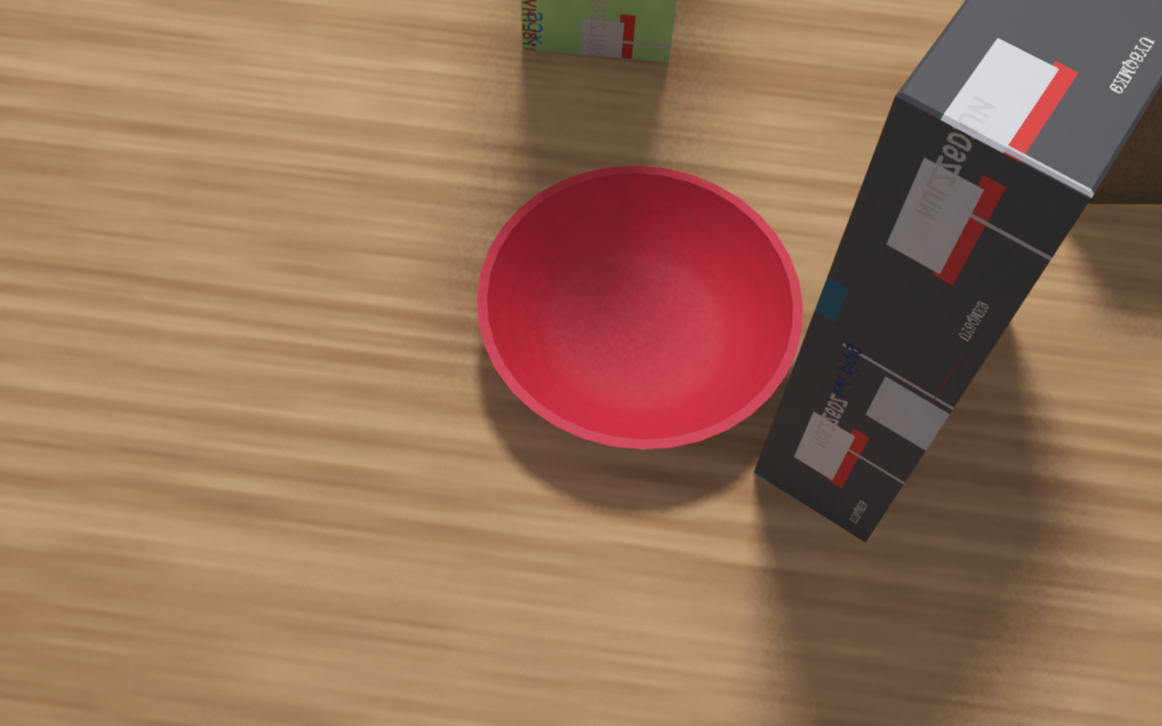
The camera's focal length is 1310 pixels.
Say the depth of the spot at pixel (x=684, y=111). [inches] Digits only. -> 17.9
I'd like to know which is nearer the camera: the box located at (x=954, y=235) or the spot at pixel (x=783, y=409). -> box located at (x=954, y=235)
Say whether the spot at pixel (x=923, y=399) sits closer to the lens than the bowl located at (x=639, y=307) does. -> yes
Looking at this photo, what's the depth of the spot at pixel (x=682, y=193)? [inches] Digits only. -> 16.4
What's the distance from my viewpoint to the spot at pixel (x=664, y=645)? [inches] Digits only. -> 14.5
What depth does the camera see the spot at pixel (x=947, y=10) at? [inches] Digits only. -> 18.9
